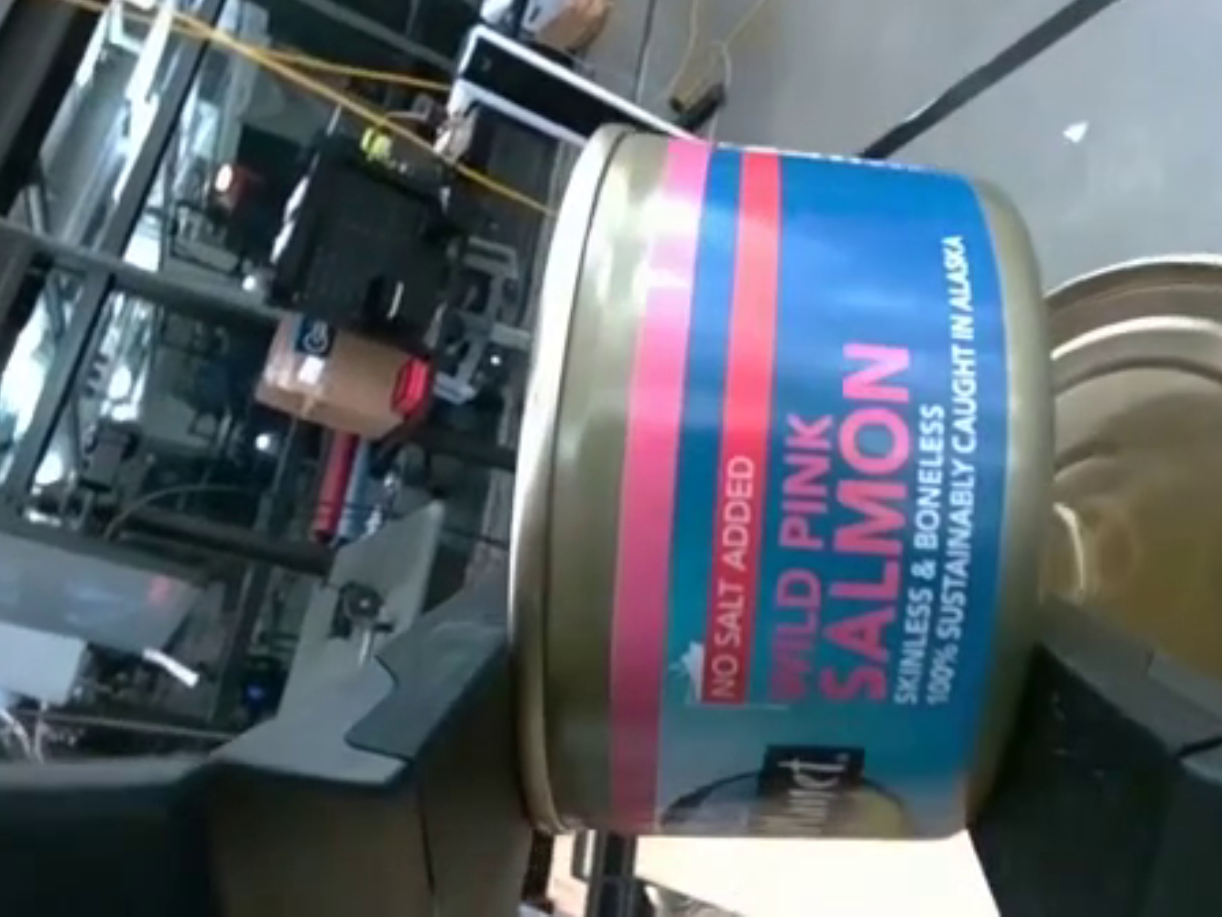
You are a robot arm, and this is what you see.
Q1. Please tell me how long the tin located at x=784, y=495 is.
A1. 6.7cm

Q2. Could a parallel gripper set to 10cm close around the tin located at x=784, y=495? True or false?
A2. True

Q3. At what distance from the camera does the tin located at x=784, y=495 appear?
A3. 7.4cm

